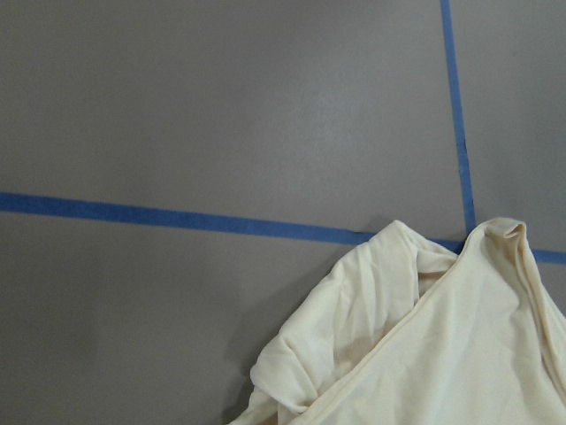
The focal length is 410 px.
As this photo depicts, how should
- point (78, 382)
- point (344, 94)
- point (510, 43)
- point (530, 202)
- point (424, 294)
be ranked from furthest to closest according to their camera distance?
point (510, 43) → point (530, 202) → point (344, 94) → point (424, 294) → point (78, 382)

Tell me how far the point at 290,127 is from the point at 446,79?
0.482 ft

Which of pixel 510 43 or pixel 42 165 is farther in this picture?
pixel 510 43

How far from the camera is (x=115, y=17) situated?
9.68 inches

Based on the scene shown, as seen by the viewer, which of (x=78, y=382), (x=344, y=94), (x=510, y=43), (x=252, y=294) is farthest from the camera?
(x=510, y=43)

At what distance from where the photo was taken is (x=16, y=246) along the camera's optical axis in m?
0.20

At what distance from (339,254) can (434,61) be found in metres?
0.18

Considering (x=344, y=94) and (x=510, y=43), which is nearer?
(x=344, y=94)

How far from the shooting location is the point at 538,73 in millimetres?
367

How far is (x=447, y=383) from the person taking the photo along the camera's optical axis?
0.24 metres

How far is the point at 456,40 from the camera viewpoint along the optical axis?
1.122 ft

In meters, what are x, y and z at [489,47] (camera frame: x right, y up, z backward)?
(0.178, 0.144, -0.354)

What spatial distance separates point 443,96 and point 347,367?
218 mm

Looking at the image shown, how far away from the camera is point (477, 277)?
27.2 centimetres

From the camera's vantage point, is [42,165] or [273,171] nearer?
[42,165]

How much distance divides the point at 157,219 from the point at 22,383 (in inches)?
3.88

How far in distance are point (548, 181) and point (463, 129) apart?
3.47 inches

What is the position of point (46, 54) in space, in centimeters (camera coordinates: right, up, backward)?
(-13.1, 8.9, -22.7)

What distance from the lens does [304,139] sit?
0.883 ft

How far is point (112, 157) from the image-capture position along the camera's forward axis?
0.23 m

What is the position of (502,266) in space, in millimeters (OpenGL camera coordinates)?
(153, -36, -287)

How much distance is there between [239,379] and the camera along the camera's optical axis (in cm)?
21.8

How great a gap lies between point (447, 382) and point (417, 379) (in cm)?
2.0
